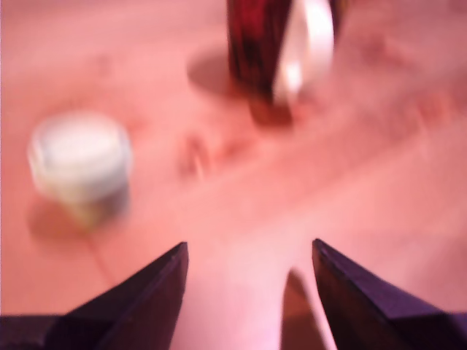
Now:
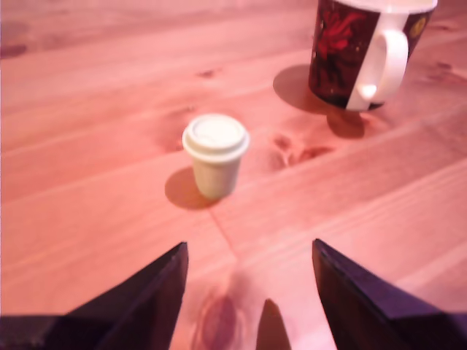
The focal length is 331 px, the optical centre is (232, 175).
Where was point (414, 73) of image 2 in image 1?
[349, 49]
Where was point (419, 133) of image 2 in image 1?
[355, 121]
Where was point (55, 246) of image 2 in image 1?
out of view
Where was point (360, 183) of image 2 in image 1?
[289, 190]
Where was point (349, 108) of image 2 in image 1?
[275, 98]
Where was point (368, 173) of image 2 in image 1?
[297, 176]
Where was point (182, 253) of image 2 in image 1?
on the gripper
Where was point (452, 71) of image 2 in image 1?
[387, 46]
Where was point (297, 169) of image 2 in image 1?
[212, 178]
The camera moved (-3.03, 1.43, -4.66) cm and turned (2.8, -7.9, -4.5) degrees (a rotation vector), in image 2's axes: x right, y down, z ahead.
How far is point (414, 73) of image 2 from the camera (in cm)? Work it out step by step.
Match in image 1: (349, 49)
Lens distortion: small
Without the rotation = (349, 49) rotated by (-2.8, 7.9, 4.5) degrees = (410, 72)
Parallax in x = 410 − 414 = -4 px, too small to triangulate
Estimated depth ≈ 31.9 cm
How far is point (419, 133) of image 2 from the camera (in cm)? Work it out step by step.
Match in image 1: (355, 121)
Lens distortion: small
Without the rotation = (355, 121) rotated by (-2.8, 7.9, 4.5) degrees = (413, 147)
Parallax in y = 147 − 133 = 14 px
Pixels from centre = 147 − 175 = -28 px
Depth = (focal length × move down − pixels from centre × move ahead) ÷ parallax = (331 × 1.43 − (-28) × (-4.66)) ÷ 14 = (473.33 − 130.48) ÷ 14 = 342.85 ÷ 14 = 24.5 cm
